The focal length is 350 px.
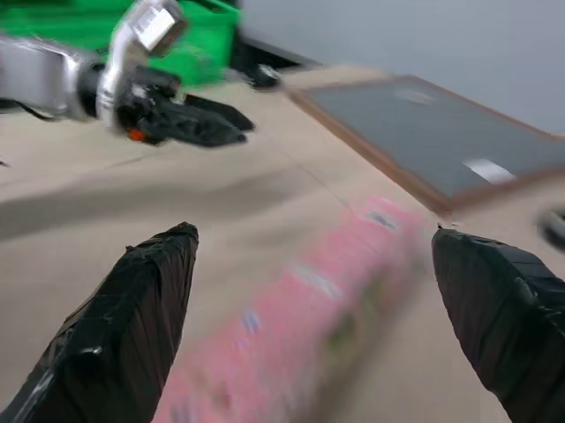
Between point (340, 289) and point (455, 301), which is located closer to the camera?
point (455, 301)

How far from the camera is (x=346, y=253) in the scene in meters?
0.24

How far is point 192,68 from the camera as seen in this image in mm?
663

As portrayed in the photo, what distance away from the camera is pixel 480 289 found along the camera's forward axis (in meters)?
0.07

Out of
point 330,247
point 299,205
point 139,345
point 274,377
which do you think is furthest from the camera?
point 299,205

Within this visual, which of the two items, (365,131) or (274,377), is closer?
(274,377)

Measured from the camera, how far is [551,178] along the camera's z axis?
398 millimetres

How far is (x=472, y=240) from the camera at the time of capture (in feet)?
0.27

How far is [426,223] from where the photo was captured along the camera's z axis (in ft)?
1.15

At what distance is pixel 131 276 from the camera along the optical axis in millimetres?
68

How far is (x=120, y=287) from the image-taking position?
0.213 feet

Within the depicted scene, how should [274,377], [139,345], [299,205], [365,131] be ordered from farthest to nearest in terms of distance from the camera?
[365,131] > [299,205] > [274,377] > [139,345]

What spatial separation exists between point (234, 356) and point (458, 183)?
318 mm

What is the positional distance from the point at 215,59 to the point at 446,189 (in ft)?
1.67

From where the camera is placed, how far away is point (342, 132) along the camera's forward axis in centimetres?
48.9

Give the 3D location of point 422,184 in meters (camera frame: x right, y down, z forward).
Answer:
(0.157, -0.031, 0.380)

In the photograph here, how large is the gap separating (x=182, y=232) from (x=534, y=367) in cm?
8.3

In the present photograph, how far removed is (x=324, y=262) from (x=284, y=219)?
4.95 inches

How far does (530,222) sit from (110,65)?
41.4 centimetres

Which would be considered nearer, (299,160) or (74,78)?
(74,78)

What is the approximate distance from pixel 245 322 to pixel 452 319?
0.421 ft

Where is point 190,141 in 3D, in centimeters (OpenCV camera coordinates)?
(-7.1, -5.7, 27.6)

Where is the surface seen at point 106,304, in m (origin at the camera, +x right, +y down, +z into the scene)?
(-0.031, 0.016, 0.061)
